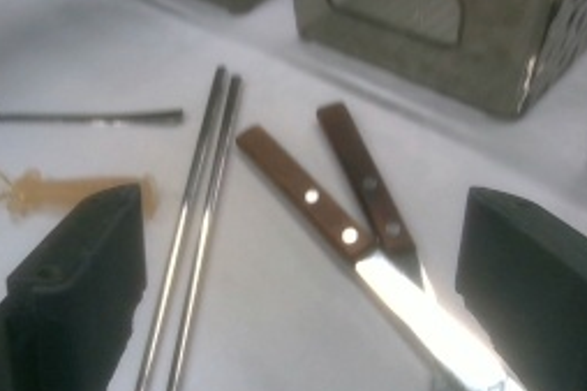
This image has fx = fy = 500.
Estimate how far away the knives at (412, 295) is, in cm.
19.6
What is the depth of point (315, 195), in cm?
22.1
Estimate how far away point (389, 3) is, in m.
0.272
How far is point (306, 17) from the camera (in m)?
0.309
